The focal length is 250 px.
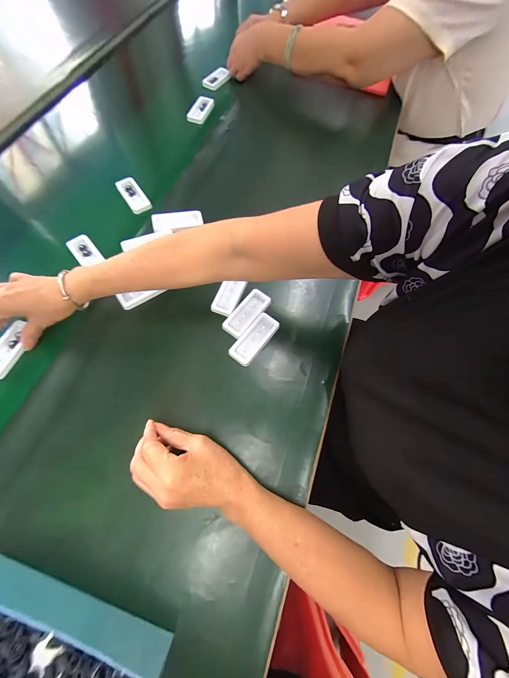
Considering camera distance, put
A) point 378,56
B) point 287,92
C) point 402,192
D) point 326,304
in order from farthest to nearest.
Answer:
1. point 287,92
2. point 378,56
3. point 326,304
4. point 402,192

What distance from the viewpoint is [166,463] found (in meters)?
0.24

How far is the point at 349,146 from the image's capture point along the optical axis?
2.234ft

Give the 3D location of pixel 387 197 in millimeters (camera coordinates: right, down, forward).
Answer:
(111, -118, 204)

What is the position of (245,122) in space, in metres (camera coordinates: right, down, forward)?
(-0.023, -0.542, 0.613)

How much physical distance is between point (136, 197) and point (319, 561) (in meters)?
0.63

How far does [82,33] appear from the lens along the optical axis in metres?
1.54

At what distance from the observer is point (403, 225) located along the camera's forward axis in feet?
0.67

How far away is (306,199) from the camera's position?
0.81 meters

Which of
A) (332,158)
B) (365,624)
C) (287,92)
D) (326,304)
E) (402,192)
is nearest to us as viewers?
(402,192)

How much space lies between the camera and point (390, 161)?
708 mm

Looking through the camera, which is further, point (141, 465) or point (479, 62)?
point (479, 62)

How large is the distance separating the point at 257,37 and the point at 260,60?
4.6 centimetres

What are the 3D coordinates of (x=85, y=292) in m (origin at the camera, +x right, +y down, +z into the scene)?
(-0.220, -0.060, 0.320)

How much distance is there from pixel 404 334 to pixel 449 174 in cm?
15.4

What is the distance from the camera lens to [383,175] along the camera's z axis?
0.702ft

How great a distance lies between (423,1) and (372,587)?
2.876 ft

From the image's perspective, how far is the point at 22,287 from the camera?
0.32 meters

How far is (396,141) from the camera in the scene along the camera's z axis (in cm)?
67.7

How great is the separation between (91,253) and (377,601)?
1.981 ft

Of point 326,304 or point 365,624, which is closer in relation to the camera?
point 365,624

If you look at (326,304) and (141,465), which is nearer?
(141,465)

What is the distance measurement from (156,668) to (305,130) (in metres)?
0.98
